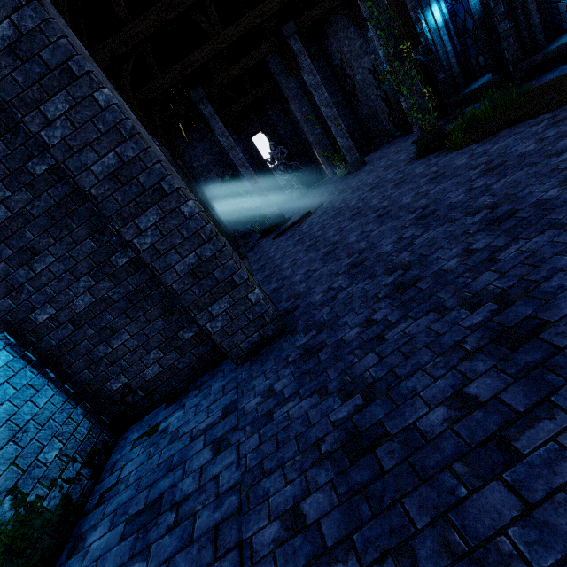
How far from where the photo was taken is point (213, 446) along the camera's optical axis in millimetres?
3322

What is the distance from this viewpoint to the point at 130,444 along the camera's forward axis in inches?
179

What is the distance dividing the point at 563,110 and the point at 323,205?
24.6ft

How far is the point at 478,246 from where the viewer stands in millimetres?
3463

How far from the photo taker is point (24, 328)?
4.32 metres

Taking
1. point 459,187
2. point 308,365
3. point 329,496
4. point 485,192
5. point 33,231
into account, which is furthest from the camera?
point 459,187

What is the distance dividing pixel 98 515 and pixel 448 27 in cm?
1646

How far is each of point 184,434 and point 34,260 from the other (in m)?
3.31

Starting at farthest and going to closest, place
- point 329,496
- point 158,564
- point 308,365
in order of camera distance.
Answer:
point 308,365 → point 158,564 → point 329,496

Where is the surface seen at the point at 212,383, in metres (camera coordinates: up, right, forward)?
(-1.64, -1.17, 4.66)

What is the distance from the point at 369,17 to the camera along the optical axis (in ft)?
26.2

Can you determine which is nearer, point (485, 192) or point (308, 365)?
point (308, 365)

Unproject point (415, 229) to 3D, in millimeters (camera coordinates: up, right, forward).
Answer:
(925, 2271, 4895)

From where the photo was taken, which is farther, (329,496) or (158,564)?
(158,564)

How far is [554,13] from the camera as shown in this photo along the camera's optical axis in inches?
313

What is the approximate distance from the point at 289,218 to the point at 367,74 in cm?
897

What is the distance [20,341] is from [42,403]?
40.0 inches

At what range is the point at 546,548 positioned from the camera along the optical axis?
1306 mm

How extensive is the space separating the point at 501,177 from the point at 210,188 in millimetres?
16427

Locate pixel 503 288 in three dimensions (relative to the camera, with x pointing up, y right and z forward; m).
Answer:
(-0.05, 2.10, 2.71)

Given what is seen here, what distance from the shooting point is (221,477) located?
111 inches

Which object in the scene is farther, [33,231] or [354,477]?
[33,231]

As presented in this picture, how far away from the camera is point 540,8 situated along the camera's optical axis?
802cm
